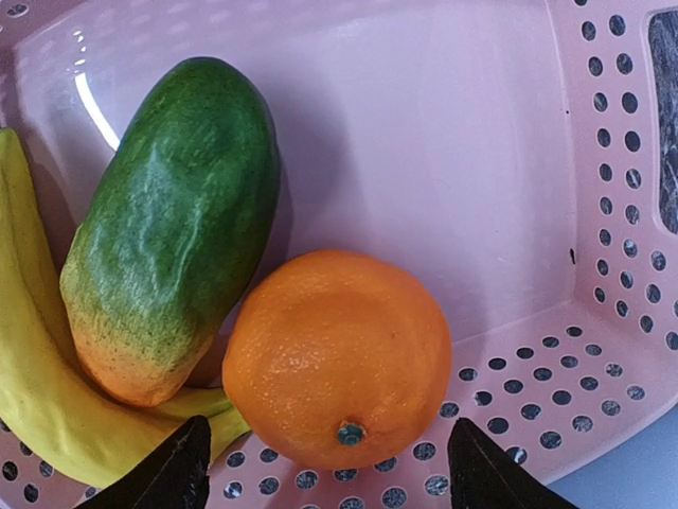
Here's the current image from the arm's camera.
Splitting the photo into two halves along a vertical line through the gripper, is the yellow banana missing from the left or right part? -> right
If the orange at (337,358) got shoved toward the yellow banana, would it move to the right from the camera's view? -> no
